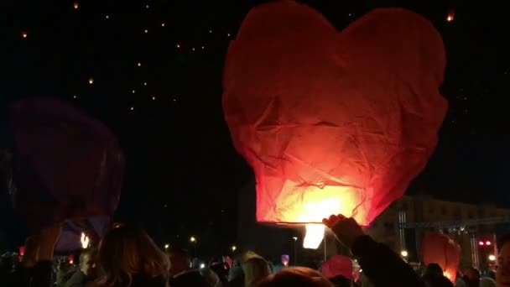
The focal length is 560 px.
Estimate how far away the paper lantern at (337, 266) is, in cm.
585.5
